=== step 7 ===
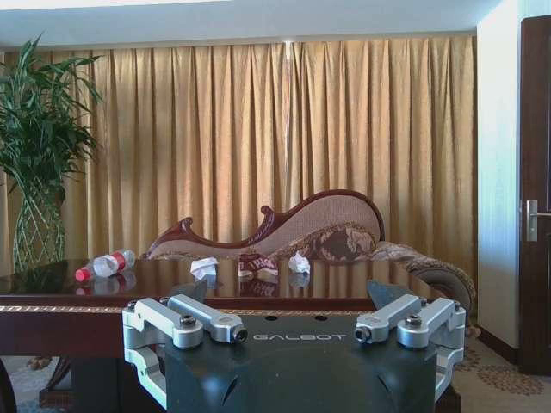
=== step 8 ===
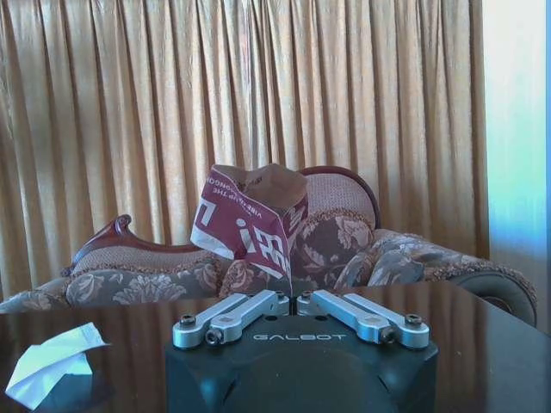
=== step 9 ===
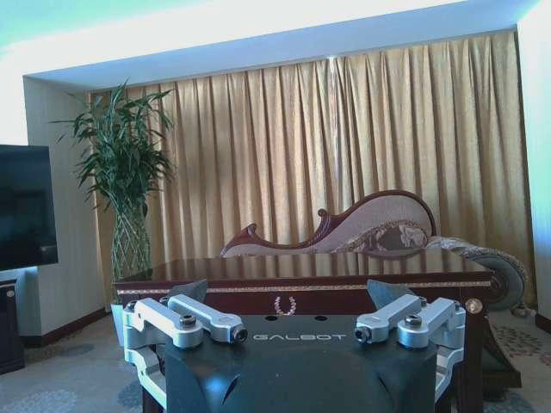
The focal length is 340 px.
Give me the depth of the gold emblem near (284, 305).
3.5 ft, roughly.
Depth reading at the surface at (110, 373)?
Estimated at 7.3 ft.
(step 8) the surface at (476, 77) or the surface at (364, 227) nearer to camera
The surface at (364, 227) is closer to the camera.
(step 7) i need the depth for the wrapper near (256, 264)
The wrapper near (256, 264) sits about 3.1 ft away.
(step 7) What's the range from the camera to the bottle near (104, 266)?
3.1 ft from the camera.
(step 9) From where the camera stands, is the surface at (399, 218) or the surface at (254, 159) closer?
The surface at (399, 218) is nearer the lens.
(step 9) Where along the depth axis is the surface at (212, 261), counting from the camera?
Its depth is about 4.8 ft.
